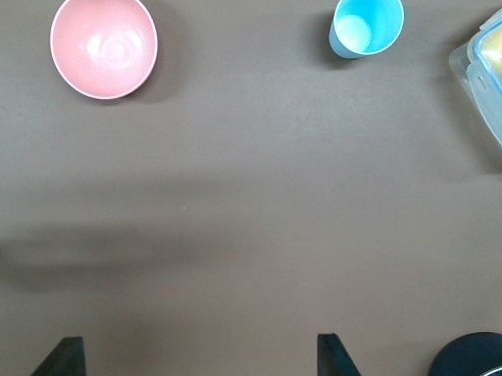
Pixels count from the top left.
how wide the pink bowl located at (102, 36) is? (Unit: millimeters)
131 millimeters.

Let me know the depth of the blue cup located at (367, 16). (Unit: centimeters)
49.1 centimeters.

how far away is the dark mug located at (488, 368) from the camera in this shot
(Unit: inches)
19.5 inches.

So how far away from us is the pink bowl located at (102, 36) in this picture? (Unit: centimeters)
51.5 centimeters.

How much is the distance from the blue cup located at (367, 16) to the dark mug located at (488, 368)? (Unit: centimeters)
47.0 centimeters.

